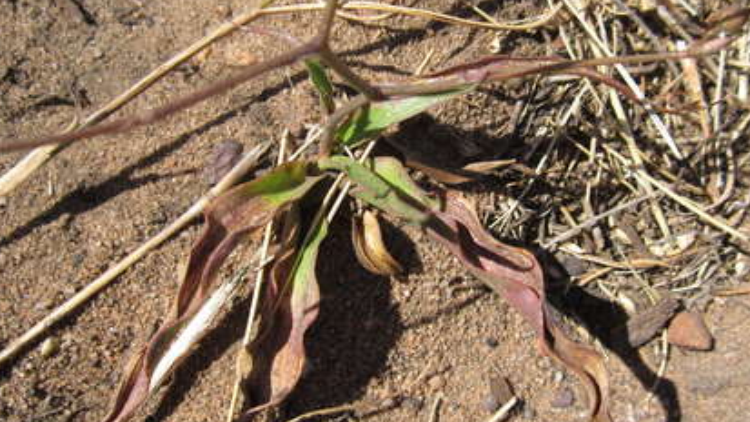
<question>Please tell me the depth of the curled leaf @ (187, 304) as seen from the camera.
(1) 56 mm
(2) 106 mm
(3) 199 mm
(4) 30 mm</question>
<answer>3</answer>
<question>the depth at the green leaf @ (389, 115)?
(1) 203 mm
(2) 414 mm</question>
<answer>1</answer>
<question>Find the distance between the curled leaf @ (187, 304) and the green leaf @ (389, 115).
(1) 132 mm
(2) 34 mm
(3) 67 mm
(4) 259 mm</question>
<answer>3</answer>
